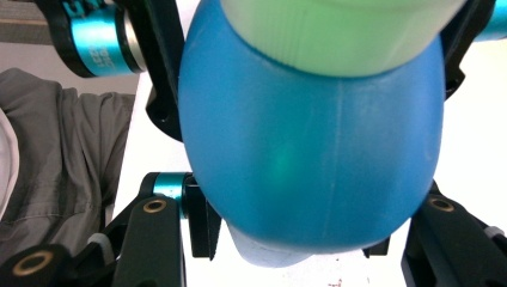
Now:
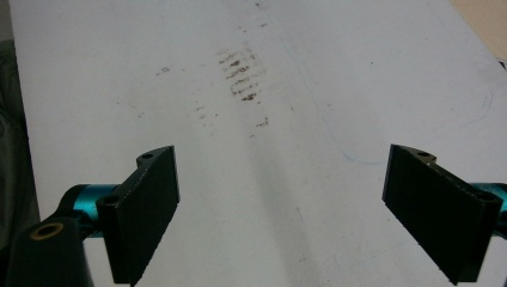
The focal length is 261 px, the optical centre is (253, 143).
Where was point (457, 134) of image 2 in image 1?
out of view
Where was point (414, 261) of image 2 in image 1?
out of view
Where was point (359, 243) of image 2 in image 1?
out of view
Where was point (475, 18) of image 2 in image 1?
out of view
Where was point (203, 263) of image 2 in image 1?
out of view
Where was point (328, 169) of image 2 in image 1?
out of view
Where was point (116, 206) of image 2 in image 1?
on the gripper
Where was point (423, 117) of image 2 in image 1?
out of view
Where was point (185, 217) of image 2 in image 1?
out of view
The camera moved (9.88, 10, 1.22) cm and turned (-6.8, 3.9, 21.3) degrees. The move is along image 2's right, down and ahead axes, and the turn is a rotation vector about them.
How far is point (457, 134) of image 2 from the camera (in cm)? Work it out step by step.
Same point in image 1: out of view, so can't triangulate
Estimated depth ≈ 25.8 cm
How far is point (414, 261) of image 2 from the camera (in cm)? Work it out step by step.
Same point in image 1: out of view, so can't triangulate
Estimated depth ≈ 22.8 cm
